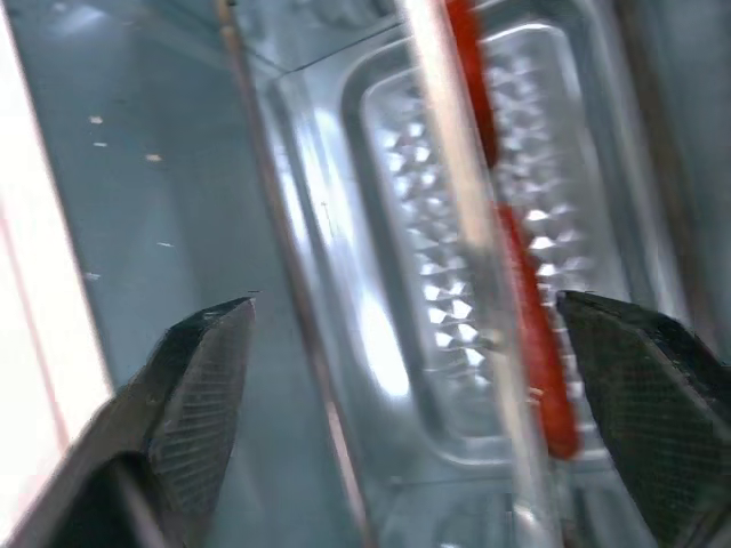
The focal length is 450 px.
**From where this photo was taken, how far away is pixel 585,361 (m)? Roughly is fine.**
It's 0.09 m away.

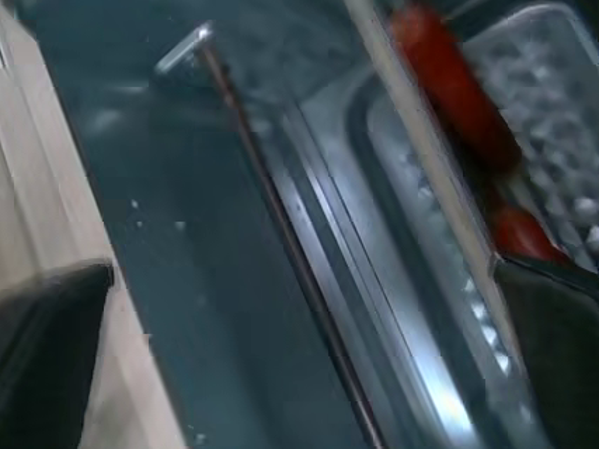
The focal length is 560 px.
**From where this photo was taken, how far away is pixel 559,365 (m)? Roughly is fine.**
It's 0.08 m away.

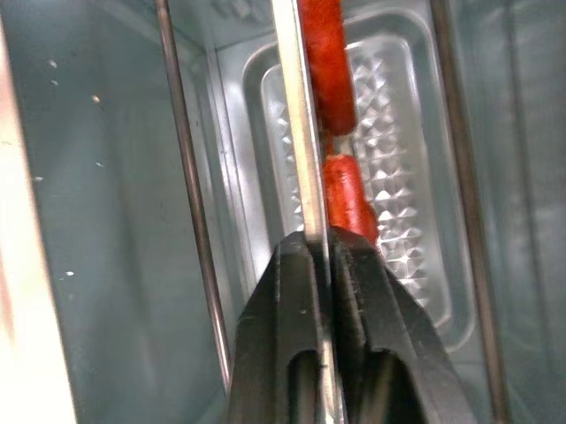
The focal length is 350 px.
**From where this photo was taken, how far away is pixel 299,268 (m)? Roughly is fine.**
It's 0.07 m away.

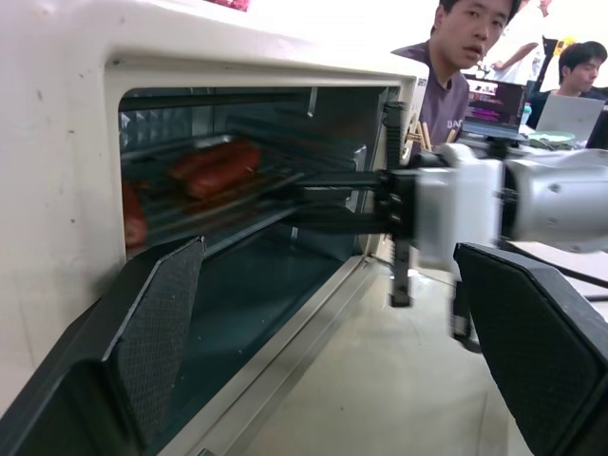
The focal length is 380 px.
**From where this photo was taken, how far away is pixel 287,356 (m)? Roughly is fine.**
It's 0.25 m away.

